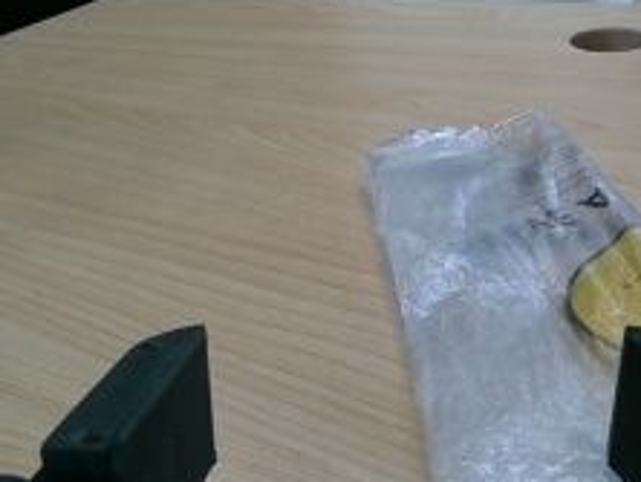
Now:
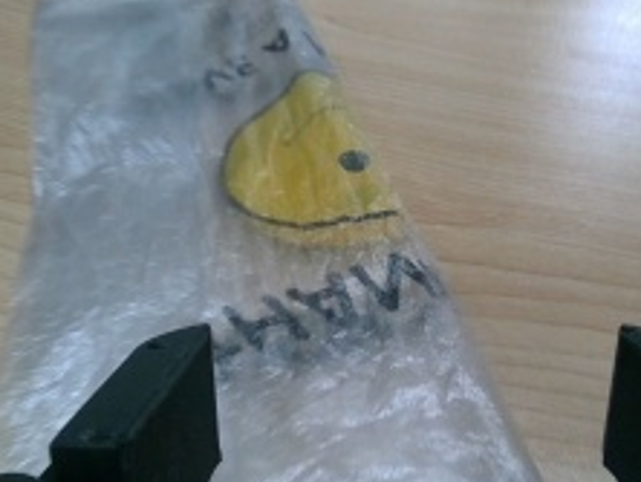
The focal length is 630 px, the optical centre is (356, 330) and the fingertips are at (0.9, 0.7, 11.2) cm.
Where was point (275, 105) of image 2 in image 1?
[607, 252]
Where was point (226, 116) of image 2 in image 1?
[562, 259]
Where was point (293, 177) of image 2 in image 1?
out of view
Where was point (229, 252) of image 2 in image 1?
[608, 377]
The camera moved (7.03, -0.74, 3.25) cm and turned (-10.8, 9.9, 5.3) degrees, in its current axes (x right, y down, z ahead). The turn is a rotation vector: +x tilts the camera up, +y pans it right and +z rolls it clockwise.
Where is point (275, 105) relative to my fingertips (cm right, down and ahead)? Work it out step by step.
In image 1: (607, 252)
Lens distortion: small
Corrected for the turn = (607, 252) rotated by (10.8, -9.9, -5.3) degrees = (482, 116)
Parallax in x = 482 - 275 = 207 px
Pixels from centre = 482 - 356 = 126 px
Depth = (focal length * move right - pixels from centre * move ahead) / parallax = (630 * 7.03 - 126 * 3.25) / 207 = (4428.9 - 409.5) / 207 = 4019.4 / 207 = 19.4 cm
Right of the camera = (x - centre x) * depth / focal length = (275 - 356) * 19.4 / 630 = -2.5 cm
Down from the camera = (y - centre y) * depth / focal length = (105 - 330) * 19.4 / 630 = -6.9 cm
From the fingertips = (right, down, depth) - fingertips = (-2.5, -6.9, 19.4) - (0.9, 0.7, 11.2) = (-3.4, -7.6, 8.2) cm
Would closing now pinch that exact spot? no
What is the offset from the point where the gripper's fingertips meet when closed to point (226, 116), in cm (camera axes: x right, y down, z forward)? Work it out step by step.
In image 1: (562, 259)
Lens distortion: small
Corrected for the turn = (562, 259) rotated by (10.8, -9.9, -5.3) degrees = (440, 126)
Parallax in x = 440 - 226 = 214 px
Pixels from centre = 440 - 356 = 84 px
Depth = (focal length * move right - pixels from centre * move ahead) / parallax = (630 * 7.03 - 84 * 3.25) / 214 = (4428.9 - 273) / 214 = 4155.9 / 214 = 19.4 cm
Right of the camera = (x - centre x) * depth / focal length = (226 - 356) * 19.4 / 630 = -4.0 cm
Down from the camera = (y - centre y) * depth / focal length = (116 - 330) * 19.4 / 630 = -6.6 cm
From the fingertips = (right, down, depth) - fingertips = (-4.0, -6.6, 19.4) - (0.9, 0.7, 11.2) = (-4.9, -7.3, 8.2) cm
Would closing now pinch that exact spot? no
